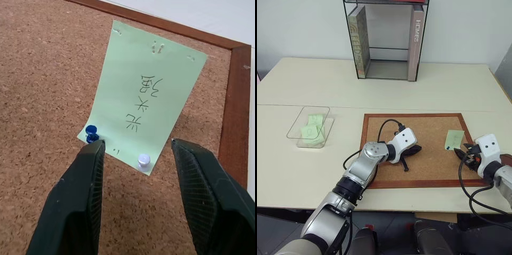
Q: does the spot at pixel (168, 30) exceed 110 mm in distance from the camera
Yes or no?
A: Yes.
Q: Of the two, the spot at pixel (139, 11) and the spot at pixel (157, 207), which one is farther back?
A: The spot at pixel (139, 11).
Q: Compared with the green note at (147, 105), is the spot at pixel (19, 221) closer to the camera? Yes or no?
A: Yes.
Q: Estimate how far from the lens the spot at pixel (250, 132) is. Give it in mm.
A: About 156 mm.
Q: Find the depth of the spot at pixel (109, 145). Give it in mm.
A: About 130 mm.
